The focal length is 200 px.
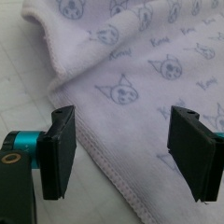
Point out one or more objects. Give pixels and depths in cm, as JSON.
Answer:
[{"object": "hem", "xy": [110, 159], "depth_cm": 11.5}]

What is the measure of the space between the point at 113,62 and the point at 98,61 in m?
0.018

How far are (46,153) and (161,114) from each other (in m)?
0.090

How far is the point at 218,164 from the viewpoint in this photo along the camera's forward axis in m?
0.070

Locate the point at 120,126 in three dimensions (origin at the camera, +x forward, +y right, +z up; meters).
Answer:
(0.114, 0.005, -0.008)

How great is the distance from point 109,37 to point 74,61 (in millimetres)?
41

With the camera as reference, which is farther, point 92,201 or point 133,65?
point 133,65

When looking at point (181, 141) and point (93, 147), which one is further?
point (93, 147)

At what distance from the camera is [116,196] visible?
0.105 metres

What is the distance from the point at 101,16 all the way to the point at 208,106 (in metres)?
0.116

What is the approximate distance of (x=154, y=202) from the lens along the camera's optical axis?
109 millimetres

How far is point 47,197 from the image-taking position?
0.071 meters

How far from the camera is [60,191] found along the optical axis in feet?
0.234

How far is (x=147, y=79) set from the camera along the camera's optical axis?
0.530ft

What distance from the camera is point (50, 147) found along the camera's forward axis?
0.068m

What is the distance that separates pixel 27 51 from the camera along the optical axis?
0.472 ft

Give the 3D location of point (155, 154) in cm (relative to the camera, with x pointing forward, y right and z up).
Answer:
(10.8, 2.3, -2.2)

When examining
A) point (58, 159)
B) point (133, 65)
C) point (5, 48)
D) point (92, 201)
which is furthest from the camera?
point (133, 65)
